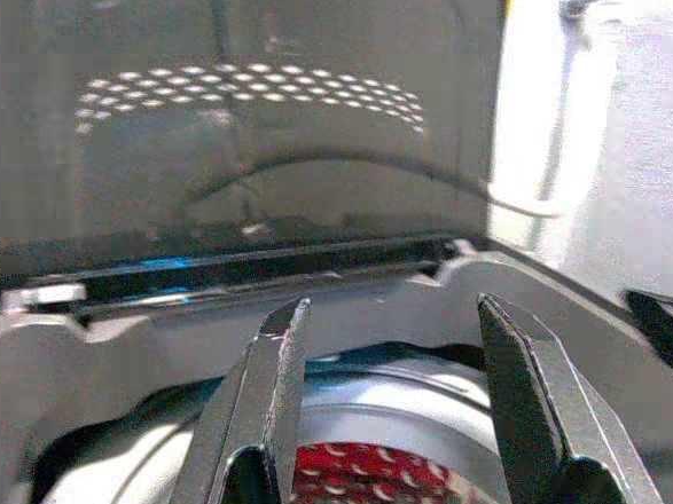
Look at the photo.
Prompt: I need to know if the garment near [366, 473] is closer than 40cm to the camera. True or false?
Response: false

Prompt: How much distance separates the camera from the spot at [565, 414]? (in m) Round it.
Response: 0.07m, roughly.

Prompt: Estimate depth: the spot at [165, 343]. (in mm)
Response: I'd say 353mm.

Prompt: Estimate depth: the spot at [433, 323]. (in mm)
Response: Roughly 434mm from the viewpoint.

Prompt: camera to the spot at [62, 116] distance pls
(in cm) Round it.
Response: Looks like 30cm.

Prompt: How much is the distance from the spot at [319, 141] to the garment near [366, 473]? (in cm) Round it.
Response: They're about 41cm apart.

